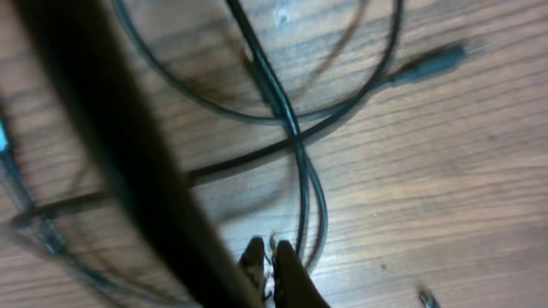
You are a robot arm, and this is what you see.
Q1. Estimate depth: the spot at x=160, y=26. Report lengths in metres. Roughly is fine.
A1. 0.13

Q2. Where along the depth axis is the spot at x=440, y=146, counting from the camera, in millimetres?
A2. 168

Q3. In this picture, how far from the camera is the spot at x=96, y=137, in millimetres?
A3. 135

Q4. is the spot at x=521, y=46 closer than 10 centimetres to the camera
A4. no

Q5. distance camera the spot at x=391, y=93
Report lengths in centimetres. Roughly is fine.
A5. 15

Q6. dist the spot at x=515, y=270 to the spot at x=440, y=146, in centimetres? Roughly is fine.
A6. 13

